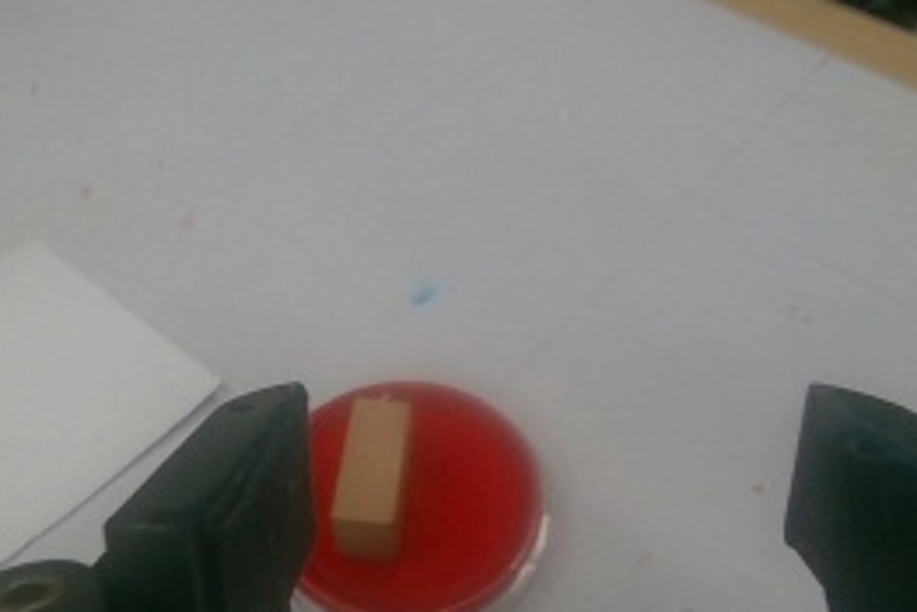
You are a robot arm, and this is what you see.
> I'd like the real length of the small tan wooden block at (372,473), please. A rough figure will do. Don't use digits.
Four centimetres
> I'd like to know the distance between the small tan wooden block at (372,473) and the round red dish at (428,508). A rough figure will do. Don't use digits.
Three centimetres
